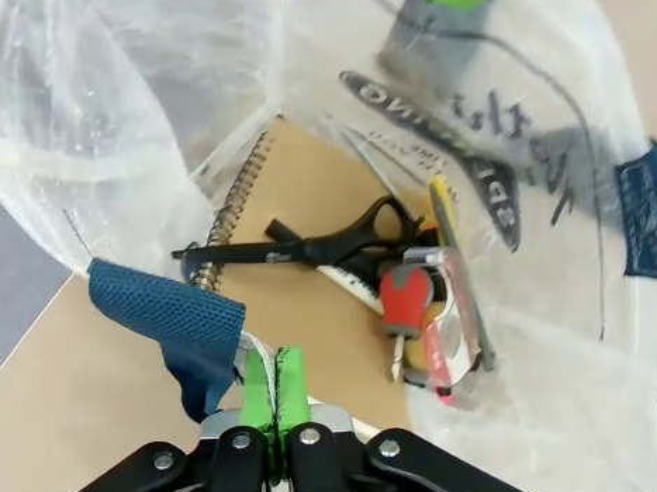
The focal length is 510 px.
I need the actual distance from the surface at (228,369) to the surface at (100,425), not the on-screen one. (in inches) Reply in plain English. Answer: From the surface at (228,369) to the surface at (100,425) it is 11 inches.
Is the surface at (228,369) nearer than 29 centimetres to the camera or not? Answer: yes
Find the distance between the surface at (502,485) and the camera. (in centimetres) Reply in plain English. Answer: The camera sees the surface at (502,485) at a depth of 9 centimetres.
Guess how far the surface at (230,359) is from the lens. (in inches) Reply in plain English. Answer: The distance between the lens and the surface at (230,359) is 5 inches.
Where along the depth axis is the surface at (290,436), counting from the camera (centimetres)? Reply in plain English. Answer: The estimated depth of the surface at (290,436) from the camera is 11 centimetres.
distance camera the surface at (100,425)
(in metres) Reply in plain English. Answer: The surface at (100,425) appears at a camera distance of 0.34 metres.
